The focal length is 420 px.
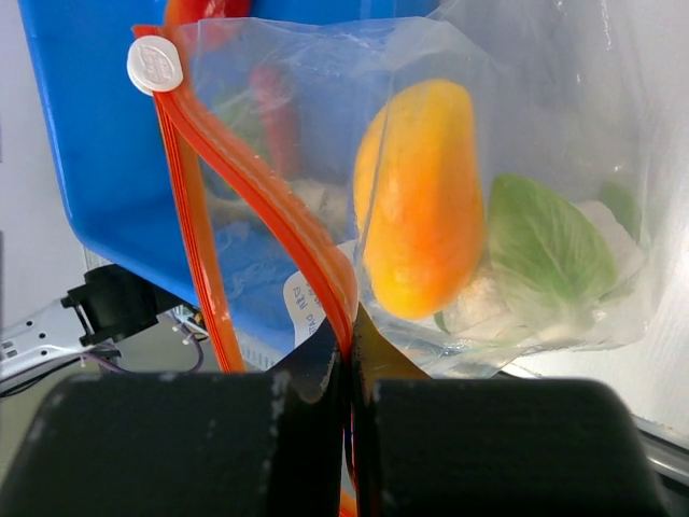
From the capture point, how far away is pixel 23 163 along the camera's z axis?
2.188ft

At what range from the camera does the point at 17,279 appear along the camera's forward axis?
0.710 metres

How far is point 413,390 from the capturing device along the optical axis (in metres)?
0.039

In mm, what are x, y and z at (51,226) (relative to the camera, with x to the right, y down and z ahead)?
(-504, -25, 724)

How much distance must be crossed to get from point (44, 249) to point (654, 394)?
2.840ft

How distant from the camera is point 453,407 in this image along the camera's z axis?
0.038m

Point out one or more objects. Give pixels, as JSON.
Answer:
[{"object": "yellow-orange mango", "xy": [420, 199]}, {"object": "bag", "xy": [560, 97]}, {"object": "white slider", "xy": [157, 66]}]

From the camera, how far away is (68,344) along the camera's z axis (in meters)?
0.460

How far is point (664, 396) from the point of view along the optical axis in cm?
25.6

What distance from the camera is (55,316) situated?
0.464m

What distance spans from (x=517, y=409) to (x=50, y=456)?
42mm

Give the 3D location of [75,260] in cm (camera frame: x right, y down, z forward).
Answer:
(-49.2, 3.5, 77.2)

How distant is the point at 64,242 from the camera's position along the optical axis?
74.7 cm
